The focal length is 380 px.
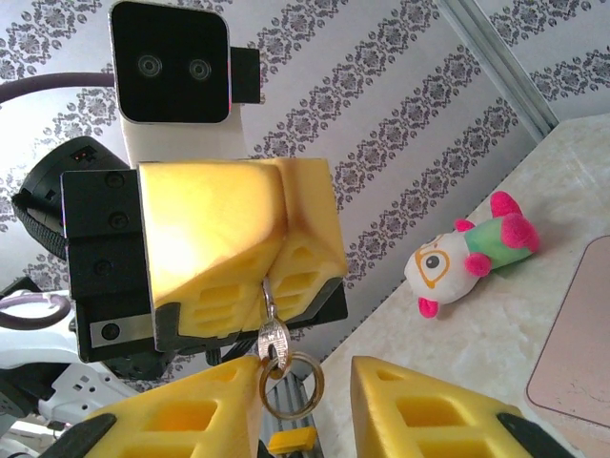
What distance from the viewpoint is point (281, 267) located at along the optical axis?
8.6 centimetres

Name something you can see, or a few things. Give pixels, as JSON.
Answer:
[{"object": "key ring", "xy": [294, 389]}]

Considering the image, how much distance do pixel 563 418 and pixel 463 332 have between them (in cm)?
25.0

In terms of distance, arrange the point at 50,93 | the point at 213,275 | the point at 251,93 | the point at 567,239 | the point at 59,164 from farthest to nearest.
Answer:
1. the point at 50,93
2. the point at 567,239
3. the point at 59,164
4. the point at 251,93
5. the point at 213,275

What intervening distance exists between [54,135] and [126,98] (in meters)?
0.624

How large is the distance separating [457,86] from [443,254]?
15.38 inches

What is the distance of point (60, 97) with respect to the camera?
62.5 cm

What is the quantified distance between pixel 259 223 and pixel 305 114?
66.4 centimetres

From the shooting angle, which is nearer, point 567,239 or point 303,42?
point 567,239

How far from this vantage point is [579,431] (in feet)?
0.814

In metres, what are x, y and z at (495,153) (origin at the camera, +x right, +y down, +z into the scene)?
(0.394, -0.165, 0.772)

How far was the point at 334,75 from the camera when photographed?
0.697 metres

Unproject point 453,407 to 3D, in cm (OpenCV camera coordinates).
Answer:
(2.7, 3.2, 6.8)

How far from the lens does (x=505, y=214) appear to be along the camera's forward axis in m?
0.531

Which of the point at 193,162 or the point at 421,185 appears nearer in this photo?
the point at 193,162

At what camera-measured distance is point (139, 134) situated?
0.469 ft

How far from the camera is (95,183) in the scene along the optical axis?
13.2 cm

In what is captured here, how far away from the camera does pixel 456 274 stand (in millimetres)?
520
